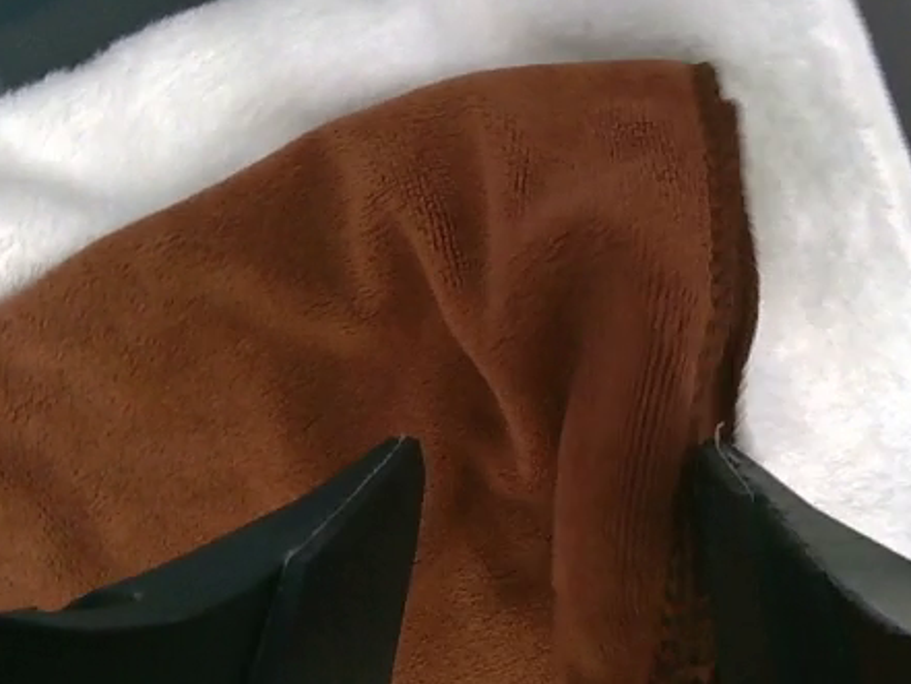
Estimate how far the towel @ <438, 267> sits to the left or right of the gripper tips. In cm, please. Left 2.4 centimeters.
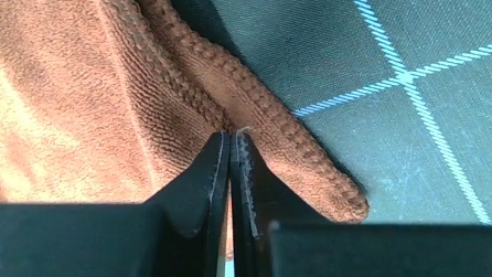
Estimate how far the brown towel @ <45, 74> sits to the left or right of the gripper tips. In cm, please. Left 6.9 centimeters.
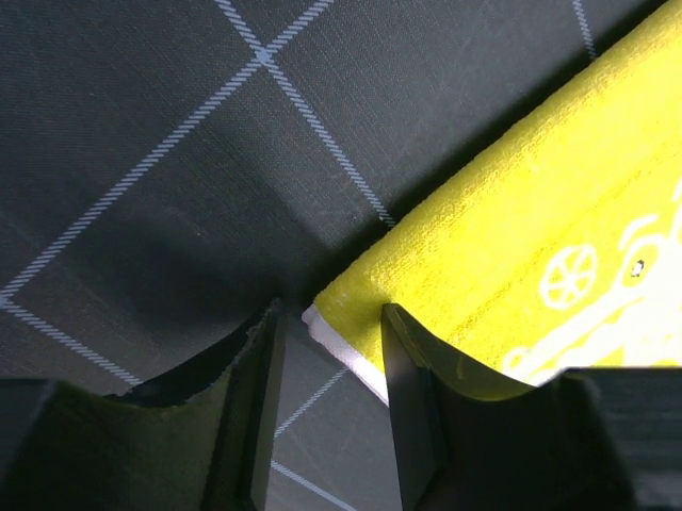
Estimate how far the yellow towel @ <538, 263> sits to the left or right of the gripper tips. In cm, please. Right 9.0 centimeters.
